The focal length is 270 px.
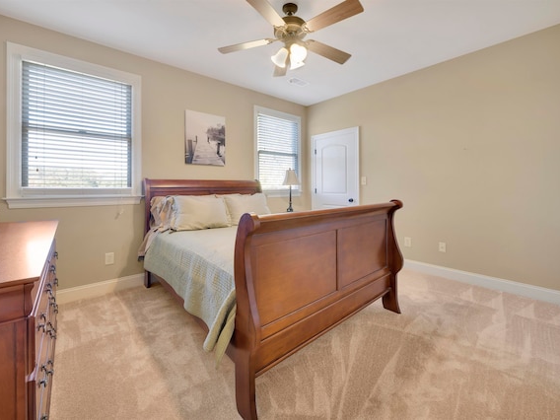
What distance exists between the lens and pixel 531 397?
4.84ft

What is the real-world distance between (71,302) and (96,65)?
96.1 inches

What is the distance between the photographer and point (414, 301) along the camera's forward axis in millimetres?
2702

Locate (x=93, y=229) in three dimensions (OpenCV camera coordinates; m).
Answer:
(-1.98, 0.20, 2.85)

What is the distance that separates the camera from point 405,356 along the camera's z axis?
183cm

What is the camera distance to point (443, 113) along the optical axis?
3338 mm

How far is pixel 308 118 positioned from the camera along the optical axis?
16.4 feet

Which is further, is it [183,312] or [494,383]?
[183,312]

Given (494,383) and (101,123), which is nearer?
(494,383)

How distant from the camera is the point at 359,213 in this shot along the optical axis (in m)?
2.03

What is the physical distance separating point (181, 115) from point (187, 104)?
0.60 feet

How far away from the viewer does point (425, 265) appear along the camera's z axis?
3552 mm

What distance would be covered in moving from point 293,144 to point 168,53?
96.1 inches

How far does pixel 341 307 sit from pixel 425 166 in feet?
8.29

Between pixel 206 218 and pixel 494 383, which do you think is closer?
pixel 494 383

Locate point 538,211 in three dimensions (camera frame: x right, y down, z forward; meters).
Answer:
(2.61, 0.02, 2.73)

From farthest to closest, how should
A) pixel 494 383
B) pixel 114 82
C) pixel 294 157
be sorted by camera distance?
pixel 294 157
pixel 114 82
pixel 494 383

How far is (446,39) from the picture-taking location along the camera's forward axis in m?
2.81

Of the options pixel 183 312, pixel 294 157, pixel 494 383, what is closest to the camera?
pixel 494 383

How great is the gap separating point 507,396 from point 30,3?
4.36m

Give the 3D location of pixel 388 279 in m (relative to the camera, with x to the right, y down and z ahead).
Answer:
(0.98, 0.63, 2.43)

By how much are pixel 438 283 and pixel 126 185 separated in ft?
12.4

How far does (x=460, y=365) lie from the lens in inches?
68.5
